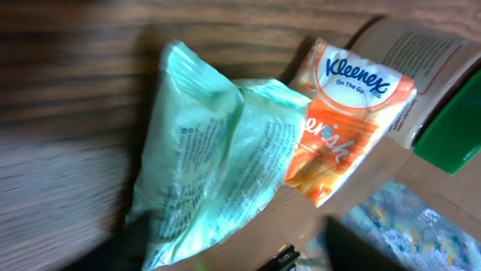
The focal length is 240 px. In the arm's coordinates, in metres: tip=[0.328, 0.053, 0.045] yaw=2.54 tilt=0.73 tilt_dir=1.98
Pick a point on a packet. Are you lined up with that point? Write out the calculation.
Packet: at (361, 93)
Going straight down, the gripper lands at: (216, 196)
Offset right in the picture ≈ 0.078 m
Offset up in the picture ≈ 0.024 m
Picture right, in the arm's axes = (cos(yaw), sin(yaw)) = (cos(2.54), sin(2.54)) = (-0.824, 0.566)
Picture up, in the arm's axes = (-sin(yaw), cos(yaw)) = (-0.566, -0.824)
Move = offset right × picture right + offset up × picture up = 0.078 × (-0.824, 0.566) + 0.024 × (-0.566, -0.824) = (-0.078, 0.024) m
New position = tip + move = (0.328, 0.053) + (-0.078, 0.024) = (0.250, 0.077) m
Length of the move = √((-0.078)² + 0.024²) = 0.082 m
Lined up (within 0.02 m)? 0.082 ≥ 0.02, so no
